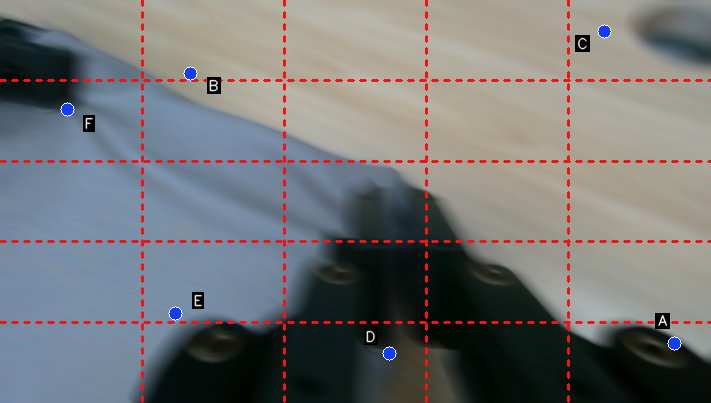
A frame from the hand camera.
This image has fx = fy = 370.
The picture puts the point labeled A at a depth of 56 mm.
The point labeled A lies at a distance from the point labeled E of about 120 mm.
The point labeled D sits 100 mm from the camera.
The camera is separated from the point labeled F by 162 mm.
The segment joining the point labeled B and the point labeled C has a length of 226 mm.
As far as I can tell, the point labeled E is 113 mm from the camera.
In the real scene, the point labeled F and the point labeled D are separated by 173 mm, point to point.
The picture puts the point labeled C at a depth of 189 mm.
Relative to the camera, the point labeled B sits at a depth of 208 mm.
